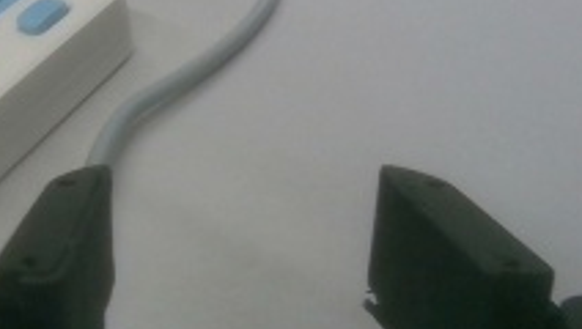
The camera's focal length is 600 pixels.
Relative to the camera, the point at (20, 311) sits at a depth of 7 centimetres.
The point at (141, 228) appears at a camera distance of 18 centimetres.
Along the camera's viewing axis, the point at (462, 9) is 25 centimetres out.
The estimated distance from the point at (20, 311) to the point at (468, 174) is 15 centimetres.
